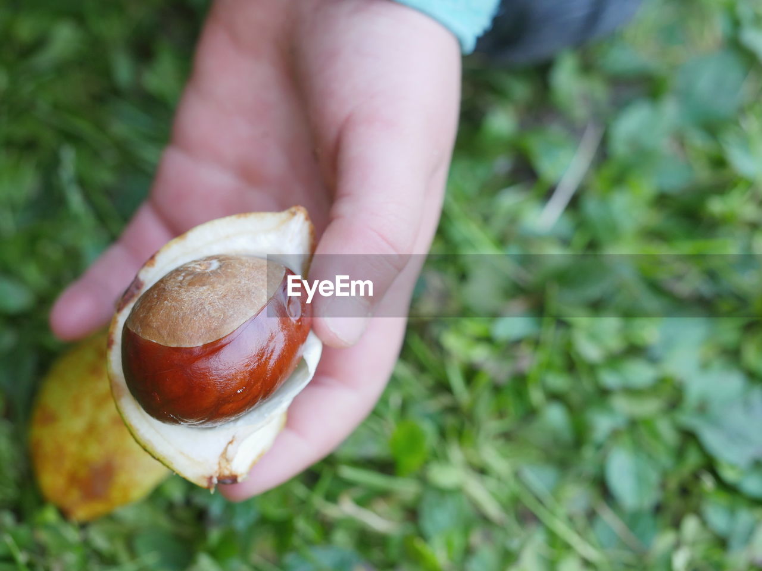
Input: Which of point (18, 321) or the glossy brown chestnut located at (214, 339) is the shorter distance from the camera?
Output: The glossy brown chestnut located at (214, 339).
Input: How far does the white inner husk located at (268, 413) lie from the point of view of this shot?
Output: 18.5 cm.
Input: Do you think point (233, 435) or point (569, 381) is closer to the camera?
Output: Point (233, 435).
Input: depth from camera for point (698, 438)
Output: 24.8 cm.
